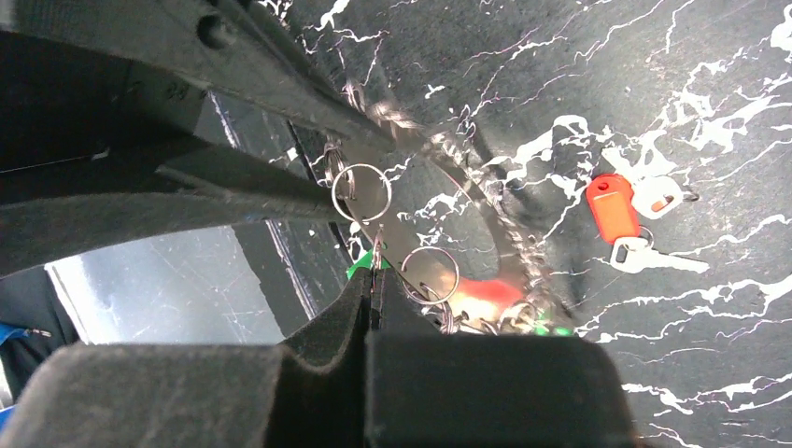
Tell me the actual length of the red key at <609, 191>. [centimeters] around 4.2 cm
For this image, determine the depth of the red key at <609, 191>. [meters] around 0.252 m
